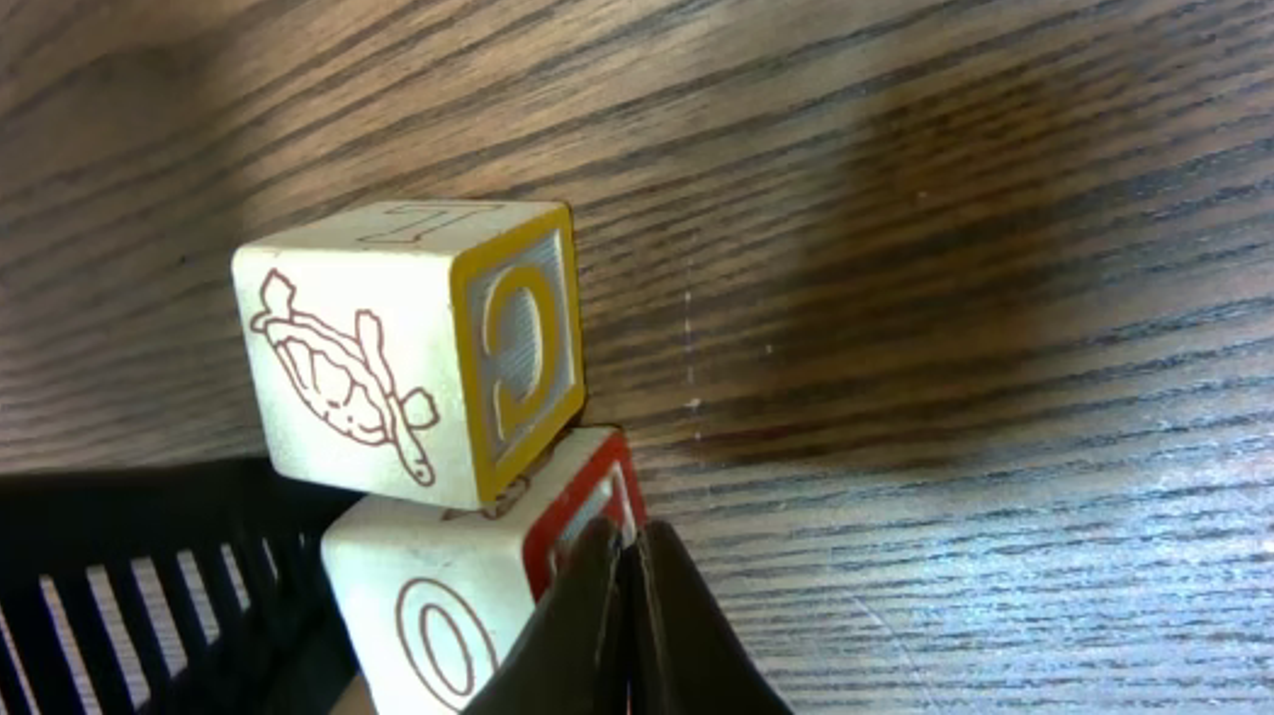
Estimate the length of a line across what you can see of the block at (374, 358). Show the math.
Actual size ~ 4.0 cm
Endpoints: (252, 367), (577, 345)
Size in the image = sqrt((577 - 252)**2 + (367 - 345)**2) = 326 px
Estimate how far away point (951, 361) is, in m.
0.093
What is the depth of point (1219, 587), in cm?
8.9
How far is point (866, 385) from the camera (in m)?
0.097
